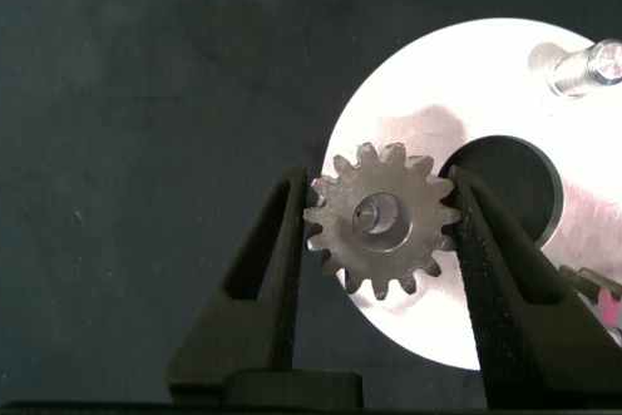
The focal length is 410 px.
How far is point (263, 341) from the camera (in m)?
0.069
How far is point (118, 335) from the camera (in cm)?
17.1
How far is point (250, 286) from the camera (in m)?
0.085
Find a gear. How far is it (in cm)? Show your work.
Location: (380, 212)
Endpoints: (367, 143), (392, 278)
Span in pixels = √((392 − 367)² + (278 − 143)²) = 137 px
Actual span ≈ 3.7 cm
Distance from the camera = focal length × actual span ÷ span in pixels = 410 × 3.7 ÷ 137 = 11.1 cm
